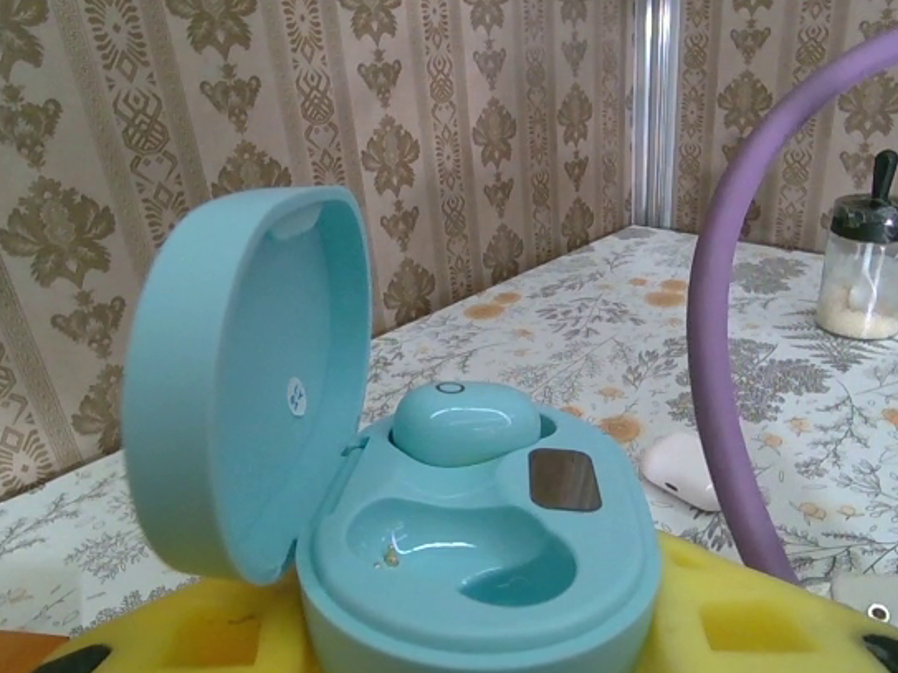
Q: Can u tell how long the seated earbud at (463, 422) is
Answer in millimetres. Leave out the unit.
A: 20
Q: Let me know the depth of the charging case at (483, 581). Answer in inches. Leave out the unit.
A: 2.8
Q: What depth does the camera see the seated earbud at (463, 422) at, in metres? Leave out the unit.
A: 0.085
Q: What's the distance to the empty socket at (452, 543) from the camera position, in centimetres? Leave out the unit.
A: 7.4
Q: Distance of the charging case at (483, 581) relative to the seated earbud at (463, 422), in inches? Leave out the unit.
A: 0.9
